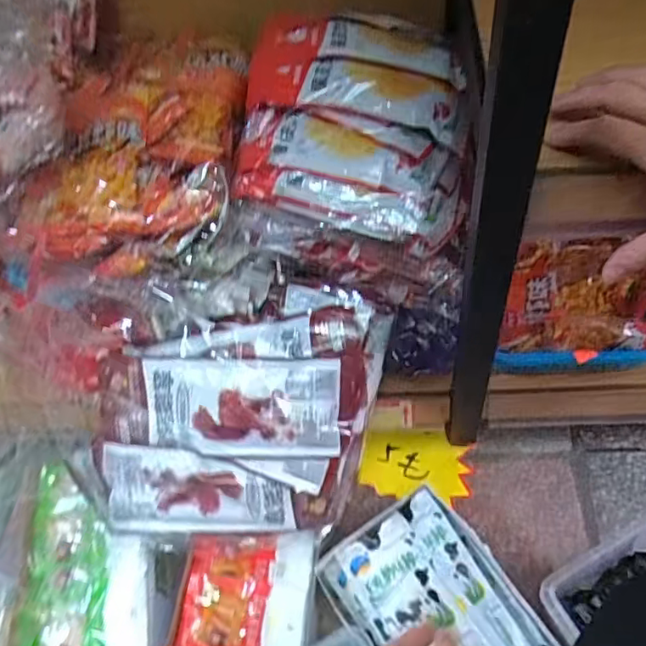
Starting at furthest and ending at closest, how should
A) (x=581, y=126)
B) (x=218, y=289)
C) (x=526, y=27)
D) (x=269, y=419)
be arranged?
(x=218, y=289) > (x=269, y=419) > (x=581, y=126) > (x=526, y=27)

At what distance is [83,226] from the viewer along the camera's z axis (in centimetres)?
53.7

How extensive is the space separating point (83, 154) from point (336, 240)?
0.245 meters

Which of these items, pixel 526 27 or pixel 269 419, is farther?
pixel 269 419

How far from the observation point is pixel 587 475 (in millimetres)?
657

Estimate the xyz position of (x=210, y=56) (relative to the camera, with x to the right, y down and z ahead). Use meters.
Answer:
(-0.109, -0.261, 0.578)

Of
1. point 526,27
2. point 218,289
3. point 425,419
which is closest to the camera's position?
point 526,27

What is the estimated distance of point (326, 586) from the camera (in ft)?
1.853

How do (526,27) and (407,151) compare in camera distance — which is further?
(407,151)

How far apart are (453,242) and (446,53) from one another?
7.35 inches

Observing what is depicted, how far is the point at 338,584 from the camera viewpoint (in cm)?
57.4

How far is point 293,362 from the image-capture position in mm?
509

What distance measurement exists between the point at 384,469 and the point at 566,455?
217 millimetres

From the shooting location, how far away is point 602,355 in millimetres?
557

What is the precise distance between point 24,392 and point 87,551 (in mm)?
197

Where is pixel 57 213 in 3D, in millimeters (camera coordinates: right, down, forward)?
(-247, -102, 558)

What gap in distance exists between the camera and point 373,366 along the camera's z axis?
20.92 inches

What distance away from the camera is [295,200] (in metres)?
0.527

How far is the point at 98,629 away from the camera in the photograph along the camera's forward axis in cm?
57.6

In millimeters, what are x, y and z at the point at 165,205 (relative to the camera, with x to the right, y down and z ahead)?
(-145, -108, 546)

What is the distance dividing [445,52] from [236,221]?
0.854ft

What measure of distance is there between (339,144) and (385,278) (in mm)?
131

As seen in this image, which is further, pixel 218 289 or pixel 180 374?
pixel 218 289
